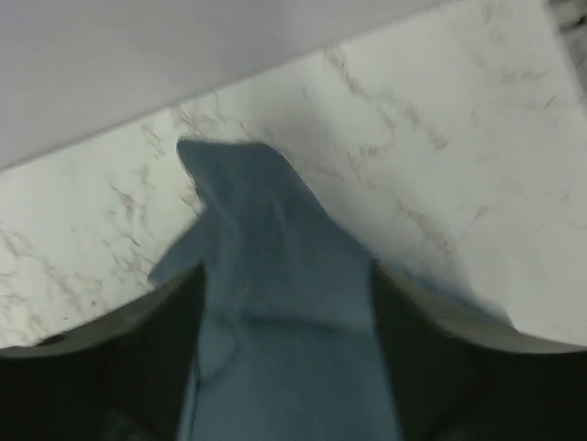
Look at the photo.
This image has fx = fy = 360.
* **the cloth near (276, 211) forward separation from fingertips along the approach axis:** 15cm.
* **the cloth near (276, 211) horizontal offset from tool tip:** 1cm left.
